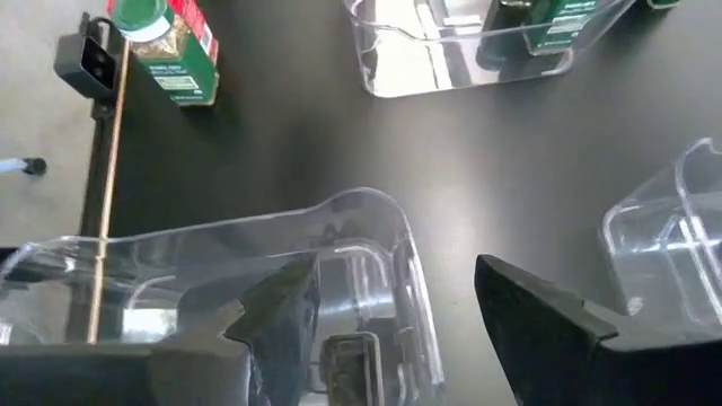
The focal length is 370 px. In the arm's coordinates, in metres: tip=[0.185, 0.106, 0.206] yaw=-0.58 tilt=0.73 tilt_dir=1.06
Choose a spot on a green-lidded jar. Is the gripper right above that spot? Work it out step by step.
Green-lidded jar: at (176, 58)
Where the gripper would land: (394, 320)
Gap right in the image ≈ -0.187 m
Gap up in the image ≈ 0.215 m
Image right, in the arm's axes = (cos(yaw), sin(yaw)) = (cos(-0.58), sin(-0.58)) = (0.836, -0.548)
Image up, in the arm's axes = (-sin(yaw), cos(yaw)) = (0.548, 0.836)
Move = gap right × image right + gap up × image up = -0.187 × (0.836, -0.548) + 0.215 × (0.548, 0.836) = (-0.039, 0.282) m
Target = tip + move = (0.185, 0.106) + (-0.039, 0.282) = (0.146, 0.388) m
Length of the move = √((-0.039)² + 0.282²) = 0.285 m
Lined up (within 0.02 m)? 0.285 ≥ 0.02, so no
